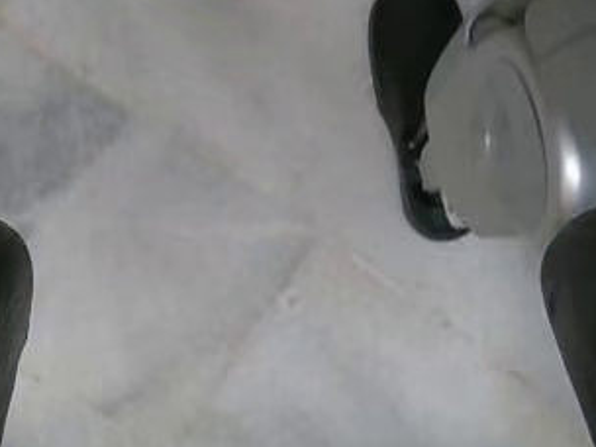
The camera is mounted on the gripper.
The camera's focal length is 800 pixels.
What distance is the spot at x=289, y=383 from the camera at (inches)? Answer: The z-distance from the camera to the spot at x=289, y=383 is 25.2 inches.
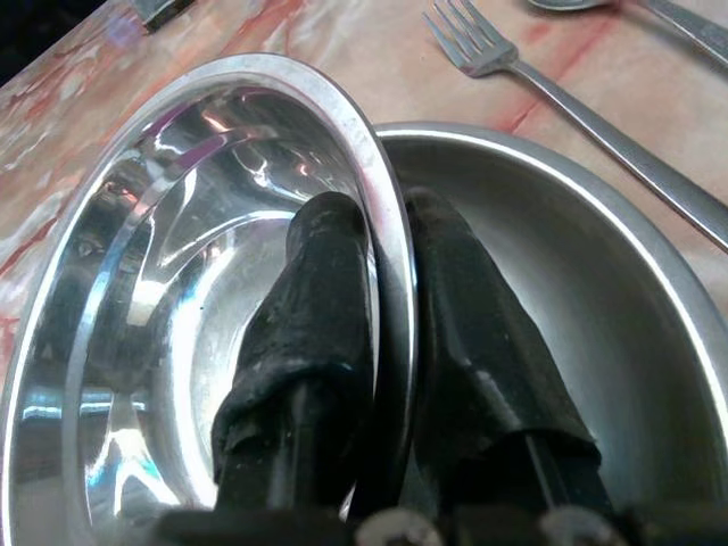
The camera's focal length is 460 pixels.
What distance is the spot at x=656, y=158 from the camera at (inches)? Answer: The z-distance from the camera to the spot at x=656, y=158 is 5.4 inches.
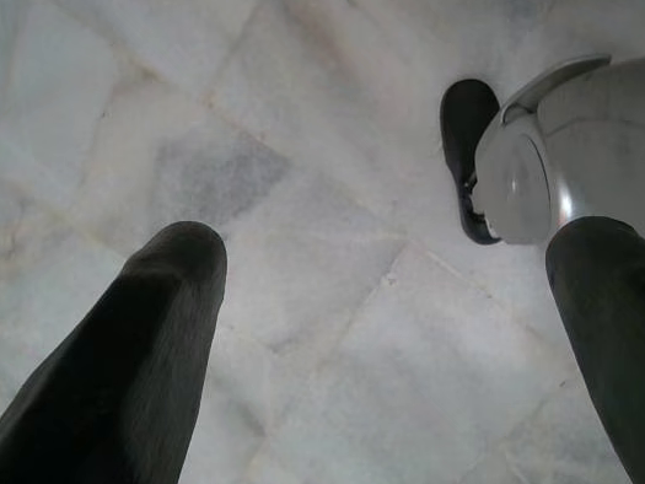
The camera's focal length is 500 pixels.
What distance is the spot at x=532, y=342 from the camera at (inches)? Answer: The z-distance from the camera to the spot at x=532, y=342 is 23.9 inches.
